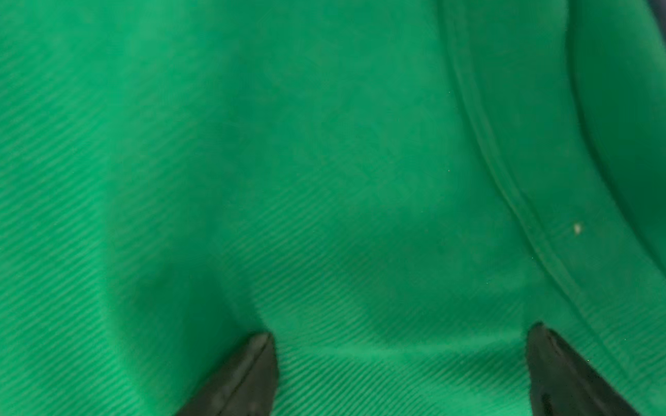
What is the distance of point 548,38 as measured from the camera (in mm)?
72

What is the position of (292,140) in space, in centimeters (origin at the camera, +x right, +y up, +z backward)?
(-0.9, 1.5, -8.2)

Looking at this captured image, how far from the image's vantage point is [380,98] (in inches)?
3.10

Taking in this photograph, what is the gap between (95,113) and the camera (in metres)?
0.079

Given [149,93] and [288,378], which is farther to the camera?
[288,378]

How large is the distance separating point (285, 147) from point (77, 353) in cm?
6.4

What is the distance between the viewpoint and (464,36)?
7.2 cm

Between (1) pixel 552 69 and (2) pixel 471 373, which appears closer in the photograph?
(1) pixel 552 69

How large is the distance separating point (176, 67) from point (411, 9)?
51 millimetres

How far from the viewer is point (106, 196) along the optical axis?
0.084 meters

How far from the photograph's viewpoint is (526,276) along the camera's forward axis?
0.090 m

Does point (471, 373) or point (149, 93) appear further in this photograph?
point (471, 373)

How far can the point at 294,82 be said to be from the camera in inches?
3.06

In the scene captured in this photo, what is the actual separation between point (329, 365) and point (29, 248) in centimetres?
7.1

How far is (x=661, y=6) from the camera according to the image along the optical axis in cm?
6.4

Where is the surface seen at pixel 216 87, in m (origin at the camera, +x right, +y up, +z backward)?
(-0.024, 0.025, -0.076)

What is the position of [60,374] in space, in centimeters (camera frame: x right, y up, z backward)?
(-6.0, -3.4, -9.5)

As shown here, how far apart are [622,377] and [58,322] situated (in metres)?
0.147

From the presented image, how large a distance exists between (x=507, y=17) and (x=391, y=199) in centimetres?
4.9

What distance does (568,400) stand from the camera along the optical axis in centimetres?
7.8

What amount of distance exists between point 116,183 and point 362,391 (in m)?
0.076
